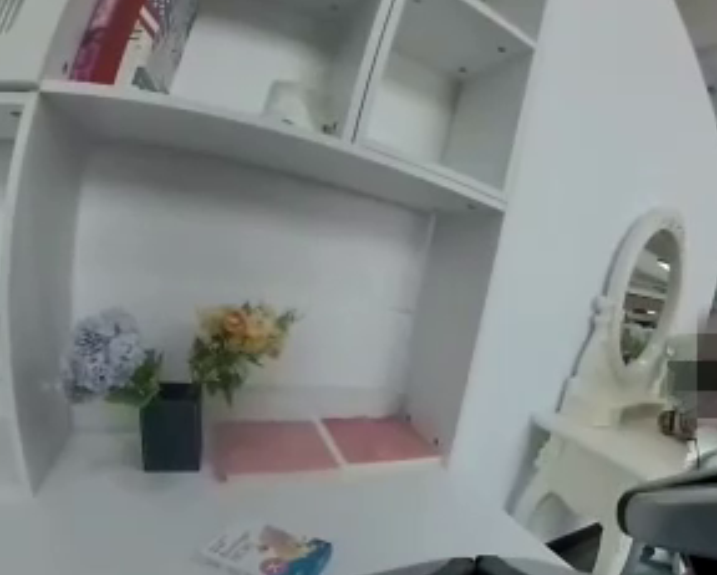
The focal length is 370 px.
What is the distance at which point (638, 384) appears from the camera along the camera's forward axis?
4.056 ft

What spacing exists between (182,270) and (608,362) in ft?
4.30

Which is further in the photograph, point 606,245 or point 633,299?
point 633,299

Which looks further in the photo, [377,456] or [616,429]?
[616,429]

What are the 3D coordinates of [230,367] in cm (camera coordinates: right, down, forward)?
(-20.2, 11.7, 59.1)

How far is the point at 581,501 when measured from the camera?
2.748 feet

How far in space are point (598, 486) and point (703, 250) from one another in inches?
59.07

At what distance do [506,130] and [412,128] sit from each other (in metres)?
0.23

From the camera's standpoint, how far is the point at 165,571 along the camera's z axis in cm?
34.6

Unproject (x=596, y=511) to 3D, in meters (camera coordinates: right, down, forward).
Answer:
(0.653, 0.624, 0.782)

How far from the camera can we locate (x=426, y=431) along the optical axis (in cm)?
75.7

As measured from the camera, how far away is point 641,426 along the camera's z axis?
1.04m

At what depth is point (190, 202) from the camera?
27.79 inches

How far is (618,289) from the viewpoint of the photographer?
1.10 meters

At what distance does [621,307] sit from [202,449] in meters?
1.30

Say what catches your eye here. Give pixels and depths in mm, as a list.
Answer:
- packet (267, 556): 382 mm

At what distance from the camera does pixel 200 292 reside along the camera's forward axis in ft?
2.37

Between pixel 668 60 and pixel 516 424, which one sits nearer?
pixel 516 424
